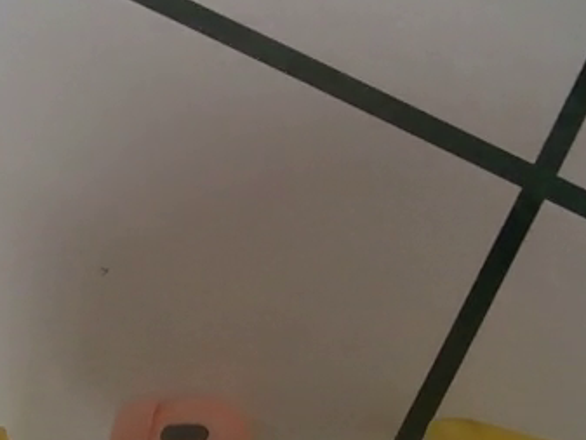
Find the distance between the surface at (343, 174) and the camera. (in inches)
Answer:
around 4.3 in
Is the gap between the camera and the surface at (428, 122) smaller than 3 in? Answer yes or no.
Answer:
no
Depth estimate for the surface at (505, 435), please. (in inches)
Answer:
around 3.5 in
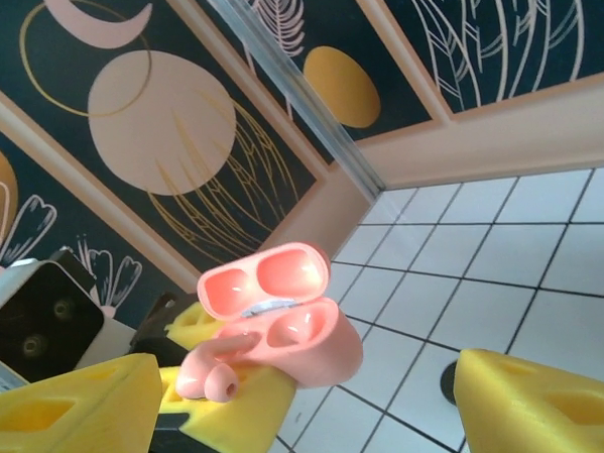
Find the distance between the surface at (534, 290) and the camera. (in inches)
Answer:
around 17.6 in
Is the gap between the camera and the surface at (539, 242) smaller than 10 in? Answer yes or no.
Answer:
no
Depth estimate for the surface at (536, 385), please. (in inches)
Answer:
around 2.8 in
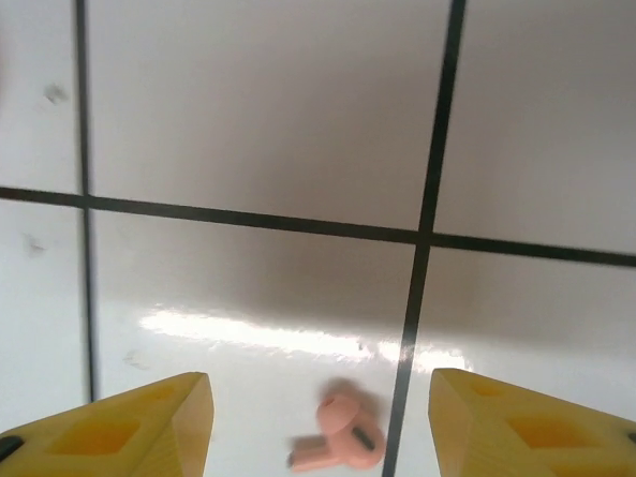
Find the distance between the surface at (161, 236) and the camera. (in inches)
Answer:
around 4.9 in
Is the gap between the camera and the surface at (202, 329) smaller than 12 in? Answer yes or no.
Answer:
yes
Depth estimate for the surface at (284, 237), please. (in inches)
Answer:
around 4.8 in
